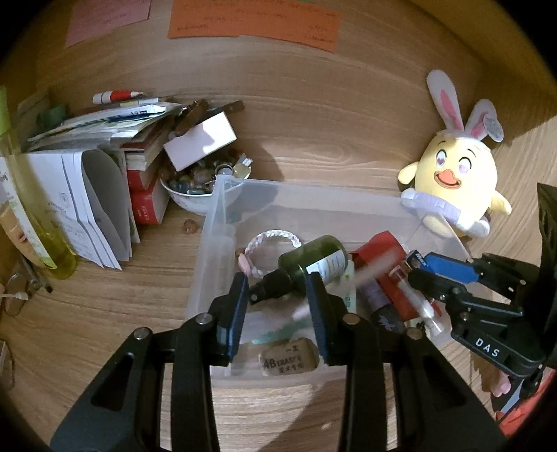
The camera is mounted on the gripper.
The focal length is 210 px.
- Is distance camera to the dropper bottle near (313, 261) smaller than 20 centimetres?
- Yes
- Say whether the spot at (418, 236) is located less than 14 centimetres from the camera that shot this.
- No
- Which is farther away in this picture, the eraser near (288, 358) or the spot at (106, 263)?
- The spot at (106, 263)
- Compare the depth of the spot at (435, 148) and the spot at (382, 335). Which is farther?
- The spot at (435, 148)
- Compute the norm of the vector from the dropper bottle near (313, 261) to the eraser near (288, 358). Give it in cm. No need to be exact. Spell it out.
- Eight centimetres
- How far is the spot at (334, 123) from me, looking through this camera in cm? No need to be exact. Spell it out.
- Twenty-seven centimetres
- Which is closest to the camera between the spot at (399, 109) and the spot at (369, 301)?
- The spot at (369, 301)
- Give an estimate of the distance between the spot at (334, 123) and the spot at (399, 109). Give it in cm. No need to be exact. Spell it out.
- Twelve centimetres
